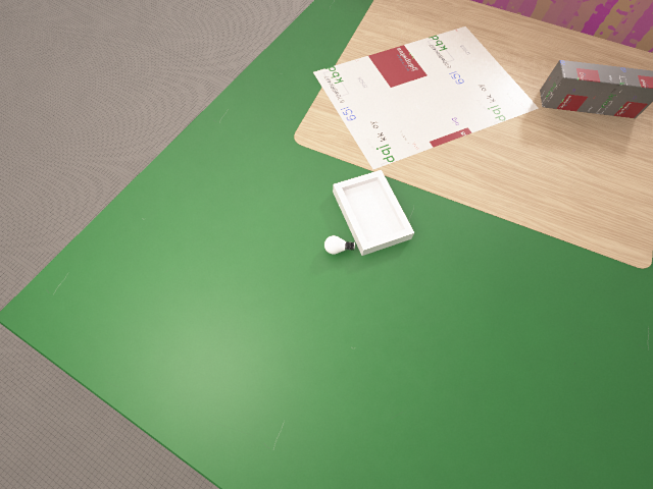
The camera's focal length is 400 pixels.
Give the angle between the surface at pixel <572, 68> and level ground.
roughly 0 degrees

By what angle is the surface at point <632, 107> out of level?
roughly 90 degrees

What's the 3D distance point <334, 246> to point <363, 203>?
roughly 8 centimetres

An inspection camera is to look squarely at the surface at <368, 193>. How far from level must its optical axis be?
roughly 90 degrees

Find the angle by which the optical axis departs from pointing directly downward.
roughly 26 degrees

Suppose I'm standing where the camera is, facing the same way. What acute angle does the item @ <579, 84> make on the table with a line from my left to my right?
roughly 7 degrees

